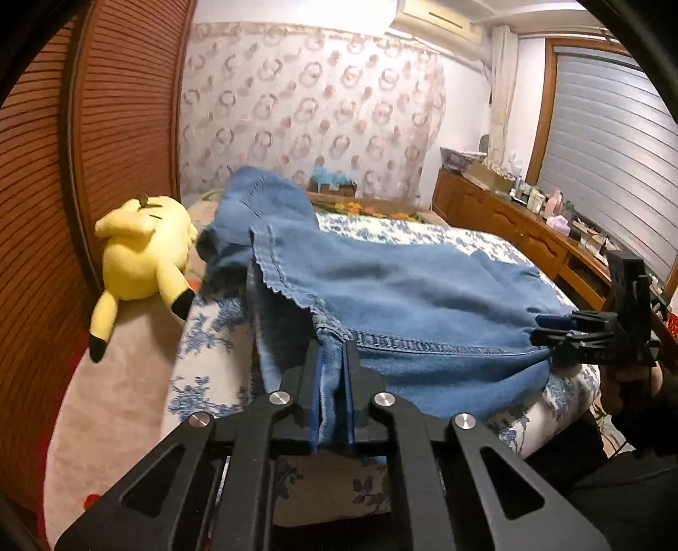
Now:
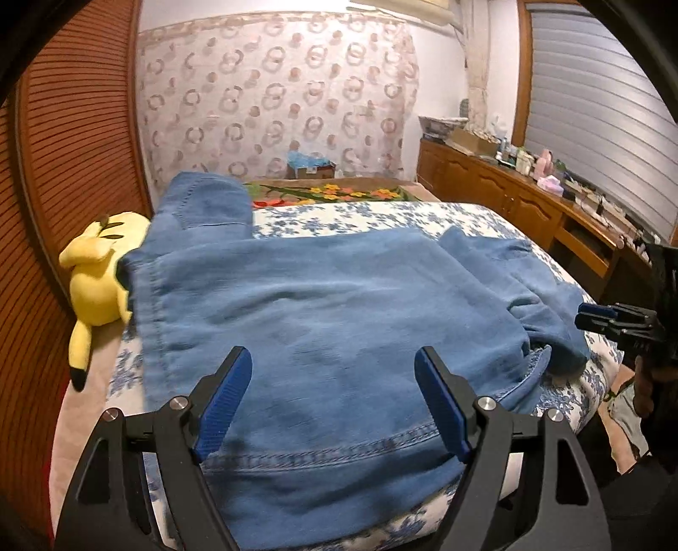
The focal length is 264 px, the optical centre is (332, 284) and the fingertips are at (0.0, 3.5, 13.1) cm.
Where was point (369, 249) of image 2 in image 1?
[425, 256]
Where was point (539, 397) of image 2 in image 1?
[548, 377]
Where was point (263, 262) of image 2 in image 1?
[349, 251]
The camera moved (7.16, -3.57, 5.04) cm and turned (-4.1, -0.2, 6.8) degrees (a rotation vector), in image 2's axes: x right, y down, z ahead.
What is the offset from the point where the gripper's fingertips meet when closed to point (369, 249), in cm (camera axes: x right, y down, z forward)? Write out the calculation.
In image 1: (425, 256)
Lens distortion: too large to triangulate
Depth by eye ≈ 25.2 cm
Right of the camera = (x − centre x) × depth ÷ focal length = (369 − 332) × 25.2 ÷ 264 = 3.5 cm
Down from the camera = (y − centre y) × depth ÷ focal length = (249 − 284) × 25.2 ÷ 264 = -3.3 cm
Offset = (right, down, depth) − fingertips = (3.5, -3.3, 25.2) − (0.0, 3.5, 13.1) = (3.5, -6.8, 12.1) cm
Between the fingers? no
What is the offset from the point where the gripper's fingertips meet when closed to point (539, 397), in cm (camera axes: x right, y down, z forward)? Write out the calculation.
In image 1: (548, 377)
Lens distortion: too large to triangulate
Depth by eye ≈ 15.5 cm
Right of the camera ≈ 17.4 cm
Down from the camera ≈ 9.5 cm
Offset = (right, down, depth) − fingertips = (17.4, 9.5, 15.5) − (0.0, 3.5, 13.1) = (17.4, 6.0, 2.4) cm
Between the fingers? no
